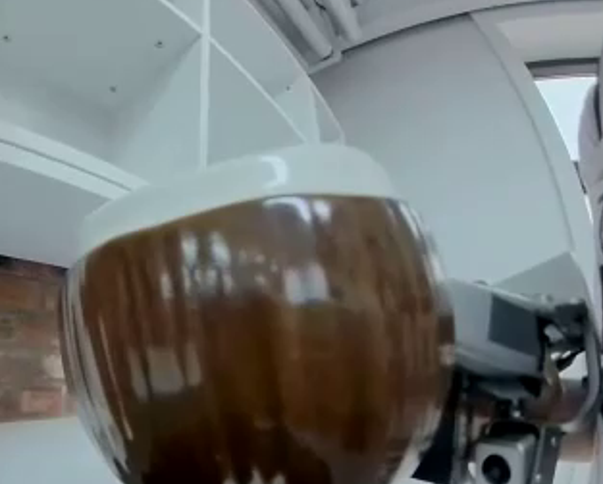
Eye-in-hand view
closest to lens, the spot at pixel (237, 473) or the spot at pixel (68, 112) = The spot at pixel (237, 473).
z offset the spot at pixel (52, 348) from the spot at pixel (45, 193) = 15.1 cm.
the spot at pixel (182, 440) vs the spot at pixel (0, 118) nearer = The spot at pixel (182, 440).
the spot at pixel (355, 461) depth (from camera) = 5.6 cm.
